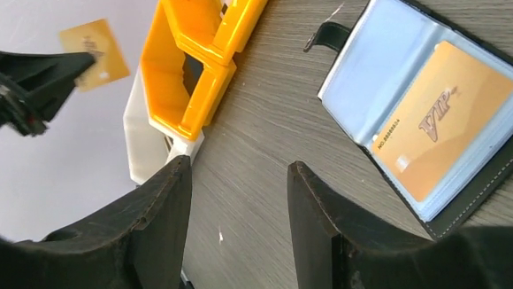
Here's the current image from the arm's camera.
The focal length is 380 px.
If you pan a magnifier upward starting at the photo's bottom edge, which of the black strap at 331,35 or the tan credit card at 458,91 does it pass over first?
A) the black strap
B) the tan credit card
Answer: B
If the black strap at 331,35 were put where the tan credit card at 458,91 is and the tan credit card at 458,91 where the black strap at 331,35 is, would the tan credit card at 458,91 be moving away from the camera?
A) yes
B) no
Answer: A
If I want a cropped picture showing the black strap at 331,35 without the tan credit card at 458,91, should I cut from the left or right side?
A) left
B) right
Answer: B
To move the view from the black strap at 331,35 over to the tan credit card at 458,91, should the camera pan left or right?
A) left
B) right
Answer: B
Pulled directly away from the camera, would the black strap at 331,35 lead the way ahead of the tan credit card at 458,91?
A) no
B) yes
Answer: B
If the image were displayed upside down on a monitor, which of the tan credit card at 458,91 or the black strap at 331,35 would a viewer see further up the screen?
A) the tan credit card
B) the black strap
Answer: A
